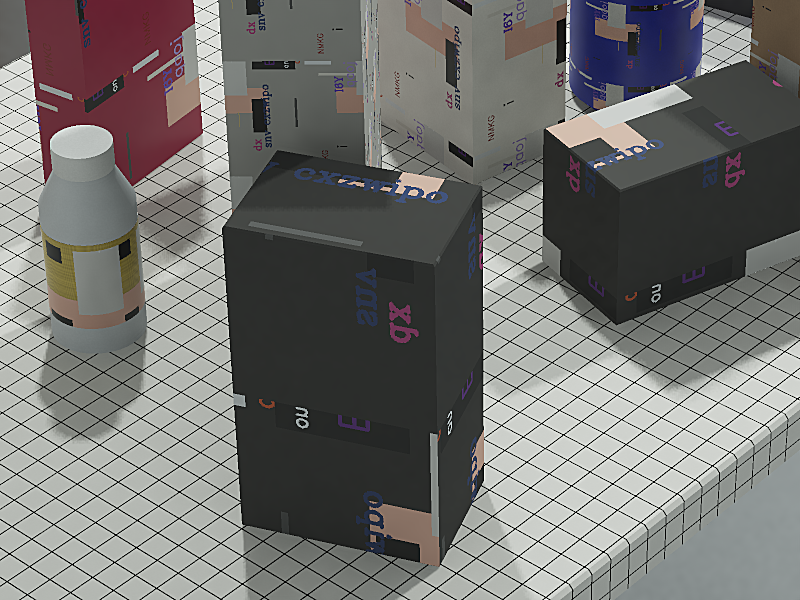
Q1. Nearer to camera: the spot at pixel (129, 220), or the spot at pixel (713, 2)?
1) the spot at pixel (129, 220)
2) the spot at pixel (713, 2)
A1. 1

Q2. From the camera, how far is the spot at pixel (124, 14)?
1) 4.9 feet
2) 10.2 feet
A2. 1

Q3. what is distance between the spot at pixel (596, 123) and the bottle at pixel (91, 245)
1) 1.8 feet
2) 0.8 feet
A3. 2

